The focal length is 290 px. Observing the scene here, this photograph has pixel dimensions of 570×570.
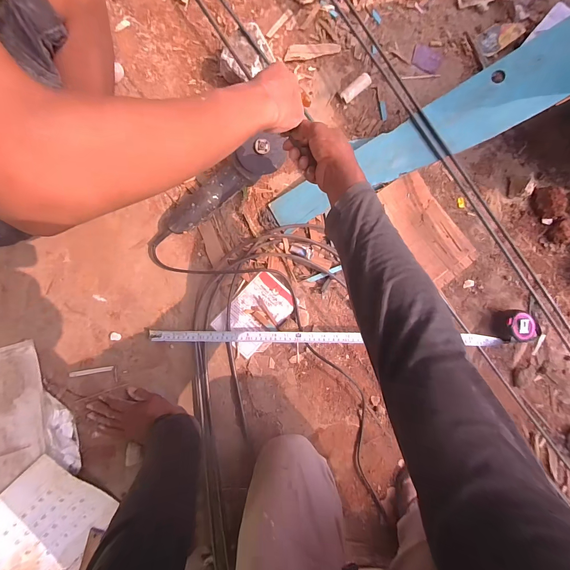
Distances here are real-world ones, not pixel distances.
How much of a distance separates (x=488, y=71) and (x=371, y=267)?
1.773 feet

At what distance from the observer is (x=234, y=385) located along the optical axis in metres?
0.614

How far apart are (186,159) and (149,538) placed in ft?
2.279

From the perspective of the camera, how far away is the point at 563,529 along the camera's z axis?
0.173m

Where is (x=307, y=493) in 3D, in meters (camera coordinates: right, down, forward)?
(0.037, 0.342, 0.476)

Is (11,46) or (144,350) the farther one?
(144,350)

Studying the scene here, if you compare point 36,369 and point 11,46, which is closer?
point 11,46

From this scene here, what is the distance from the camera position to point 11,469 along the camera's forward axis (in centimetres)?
54.9

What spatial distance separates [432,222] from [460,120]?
0.202 m

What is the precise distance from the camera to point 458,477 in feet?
0.685

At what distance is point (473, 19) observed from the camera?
2.228 feet

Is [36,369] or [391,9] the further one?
[391,9]

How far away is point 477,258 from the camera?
0.663 m

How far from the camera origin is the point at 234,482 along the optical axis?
1.961 ft

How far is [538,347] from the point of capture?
2.154 ft

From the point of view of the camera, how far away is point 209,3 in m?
0.661

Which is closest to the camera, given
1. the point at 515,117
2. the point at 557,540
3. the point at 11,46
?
the point at 557,540

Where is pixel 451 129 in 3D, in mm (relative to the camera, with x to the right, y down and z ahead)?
(331, -309, 578)

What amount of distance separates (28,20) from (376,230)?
0.366 meters

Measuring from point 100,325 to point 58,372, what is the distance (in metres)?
0.122

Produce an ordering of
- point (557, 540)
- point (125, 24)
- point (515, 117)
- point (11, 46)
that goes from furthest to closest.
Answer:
point (125, 24), point (515, 117), point (11, 46), point (557, 540)

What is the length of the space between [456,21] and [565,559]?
3.161ft

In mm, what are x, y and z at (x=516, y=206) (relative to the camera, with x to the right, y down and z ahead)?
(534, -181, 670)
